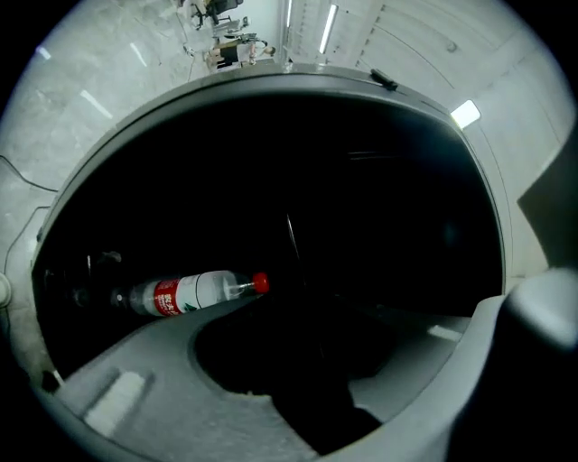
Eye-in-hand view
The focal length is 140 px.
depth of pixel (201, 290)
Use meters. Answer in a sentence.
The estimated depth of pixel (201, 290) from the camera is 0.153 m.
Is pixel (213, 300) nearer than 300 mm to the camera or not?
Yes.
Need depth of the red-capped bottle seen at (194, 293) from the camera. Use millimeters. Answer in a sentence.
The red-capped bottle seen at (194, 293) appears at a camera distance of 150 mm.
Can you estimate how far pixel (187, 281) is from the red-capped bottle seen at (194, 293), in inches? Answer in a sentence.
As the crow flies, the red-capped bottle seen at (194, 293) to pixel (187, 281) is 0.9 in.
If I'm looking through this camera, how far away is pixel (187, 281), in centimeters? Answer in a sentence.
Seen from the camera, pixel (187, 281) lies at a depth of 15.9 cm.
